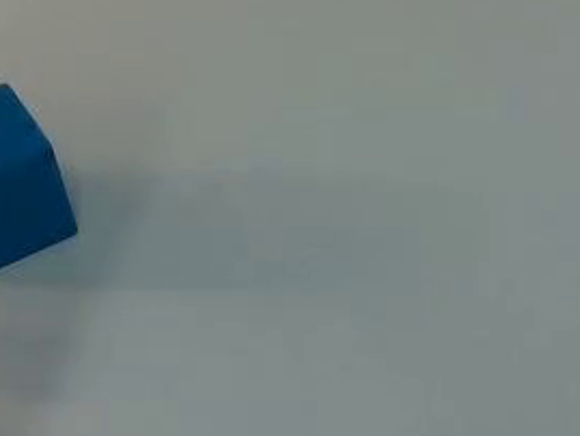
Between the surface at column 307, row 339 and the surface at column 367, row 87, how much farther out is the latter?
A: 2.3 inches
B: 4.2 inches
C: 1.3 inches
B
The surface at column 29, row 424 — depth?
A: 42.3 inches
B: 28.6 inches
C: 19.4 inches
C
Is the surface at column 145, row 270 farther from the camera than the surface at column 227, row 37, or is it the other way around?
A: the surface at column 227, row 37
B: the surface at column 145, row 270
A
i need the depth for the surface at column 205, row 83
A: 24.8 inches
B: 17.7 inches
A
